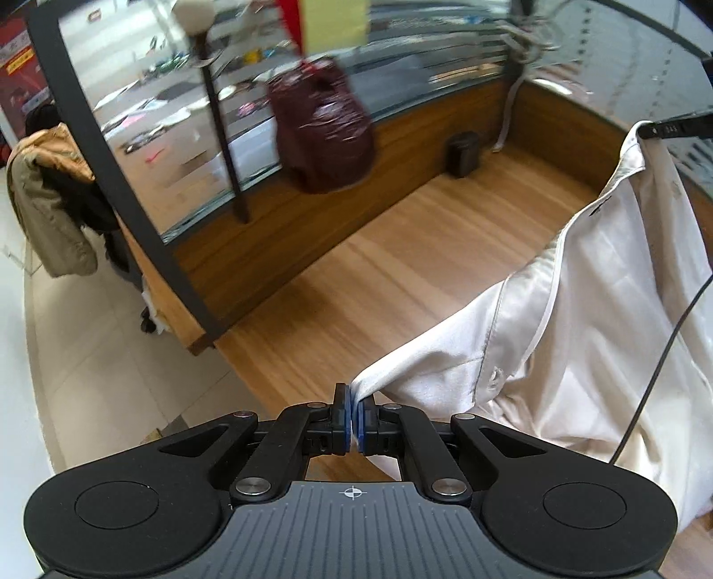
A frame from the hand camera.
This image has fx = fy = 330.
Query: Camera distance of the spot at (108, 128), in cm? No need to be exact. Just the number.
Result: 12
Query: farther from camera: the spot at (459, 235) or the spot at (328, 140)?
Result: spot at (459, 235)
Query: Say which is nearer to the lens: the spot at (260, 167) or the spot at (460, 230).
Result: spot at (260, 167)
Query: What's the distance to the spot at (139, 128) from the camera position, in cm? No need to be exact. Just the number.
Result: 14
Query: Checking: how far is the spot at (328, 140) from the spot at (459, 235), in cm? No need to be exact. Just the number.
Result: 23
